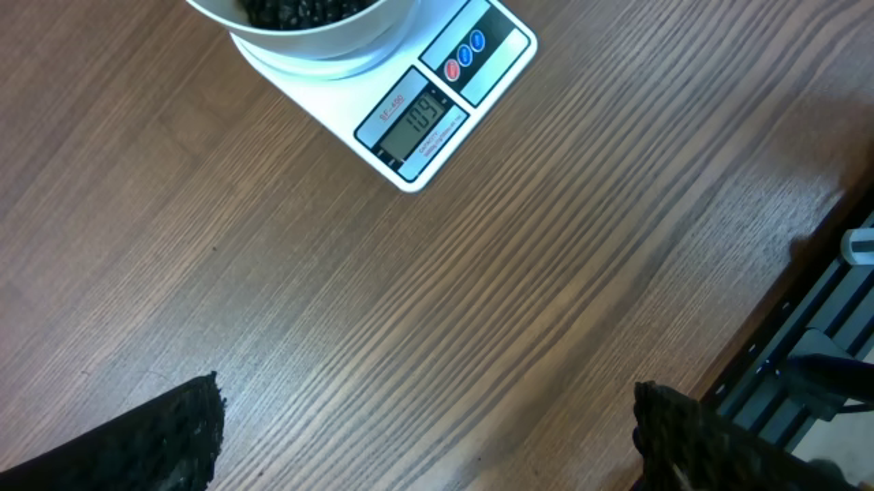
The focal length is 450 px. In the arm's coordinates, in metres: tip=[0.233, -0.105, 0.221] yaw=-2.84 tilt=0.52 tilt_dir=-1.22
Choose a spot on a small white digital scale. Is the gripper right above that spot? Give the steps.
Small white digital scale: pixel (402, 96)
Where the gripper would land: (445, 312)
Offset right in the picture ~ -0.033 m
Offset up in the picture ~ 0.155 m
Picture right, in the arm's axes = (cos(yaw), sin(yaw)) = (cos(-2.84), sin(-2.84)) = (-0.955, -0.297)
Picture up, in the arm's axes = (-sin(yaw), cos(yaw)) = (0.297, -0.955)
Move = offset right * picture right + offset up * picture up = -0.033 * (-0.955, -0.297) + 0.155 * (0.297, -0.955) = (0.078, -0.138) m
Target = tip + move = (0.233, -0.105) + (0.078, -0.138) = (0.311, -0.243) m
Length of the move = sqrt(0.078**2 + (-0.138)**2) = 0.159 m
Lined up (within 0.02 m)? 0.159 >= 0.02, so no
